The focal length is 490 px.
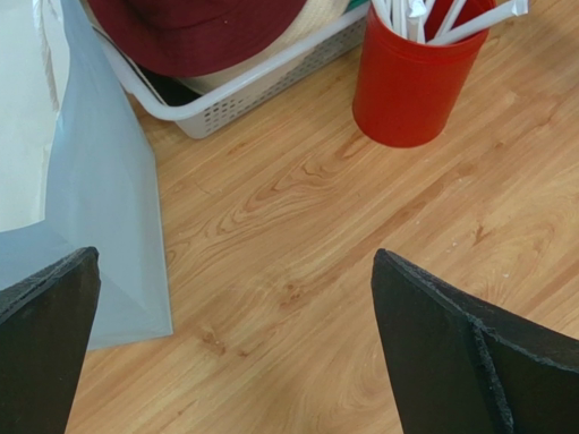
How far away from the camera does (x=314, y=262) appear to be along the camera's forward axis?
0.494 m

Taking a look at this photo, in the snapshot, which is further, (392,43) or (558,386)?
(392,43)

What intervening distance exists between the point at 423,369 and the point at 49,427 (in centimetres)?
8.5

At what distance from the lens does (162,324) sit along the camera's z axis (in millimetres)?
435

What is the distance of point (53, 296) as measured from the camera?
108 mm

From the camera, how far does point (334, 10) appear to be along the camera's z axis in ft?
1.611

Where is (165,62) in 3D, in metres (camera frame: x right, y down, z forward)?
(-0.123, -0.153, 0.469)

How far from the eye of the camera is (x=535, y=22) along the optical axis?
625 millimetres

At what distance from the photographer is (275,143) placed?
0.554 meters

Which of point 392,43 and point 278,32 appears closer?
point 392,43

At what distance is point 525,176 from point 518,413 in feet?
1.668

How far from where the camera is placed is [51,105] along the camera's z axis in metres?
0.245

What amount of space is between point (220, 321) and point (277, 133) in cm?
22.2

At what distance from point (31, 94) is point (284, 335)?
32.3 cm

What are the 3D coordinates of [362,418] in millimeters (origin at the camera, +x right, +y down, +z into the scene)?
(61, 174, 434)

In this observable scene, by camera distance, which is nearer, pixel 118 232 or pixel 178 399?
pixel 118 232

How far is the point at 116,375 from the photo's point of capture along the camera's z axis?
0.447 metres

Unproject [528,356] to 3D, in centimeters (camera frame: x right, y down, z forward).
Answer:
(3.5, 2.1, 7.7)

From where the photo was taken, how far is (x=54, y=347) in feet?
0.355

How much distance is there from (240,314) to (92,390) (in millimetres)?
155

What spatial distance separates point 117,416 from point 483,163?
0.445 meters

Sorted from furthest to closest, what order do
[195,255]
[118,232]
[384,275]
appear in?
1. [195,255]
2. [118,232]
3. [384,275]

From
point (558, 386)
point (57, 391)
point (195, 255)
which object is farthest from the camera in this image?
point (195, 255)
